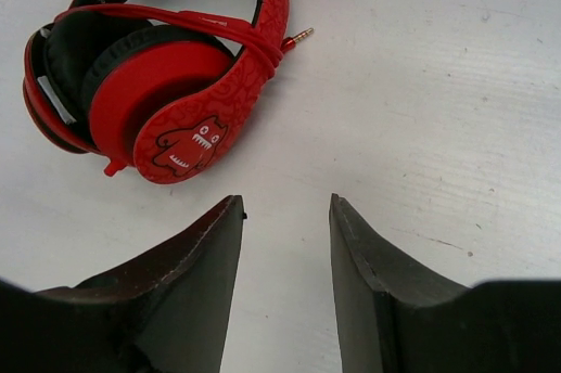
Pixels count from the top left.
> Does reaching the red ear cup @ <162, 64> mean moving the hand left or right? Tell me briefly.
Left.
> From the fingertips, how far forward (along the gripper axis) is the red ear cup @ <162, 64>? Tell me briefly.
About 0.084 metres, forward only.
